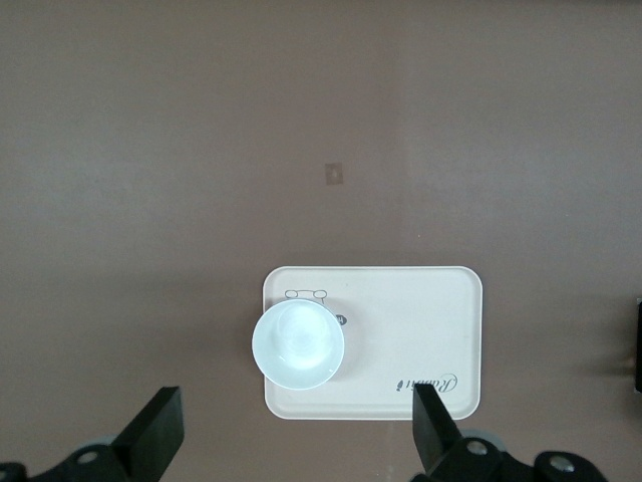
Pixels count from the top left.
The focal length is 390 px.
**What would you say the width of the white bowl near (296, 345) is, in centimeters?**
I'd estimate 11.9 centimeters.

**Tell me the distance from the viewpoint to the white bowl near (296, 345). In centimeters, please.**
Roughly 54.1 centimeters from the viewpoint.

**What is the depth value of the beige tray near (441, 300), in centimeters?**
It's about 54.9 centimeters away.

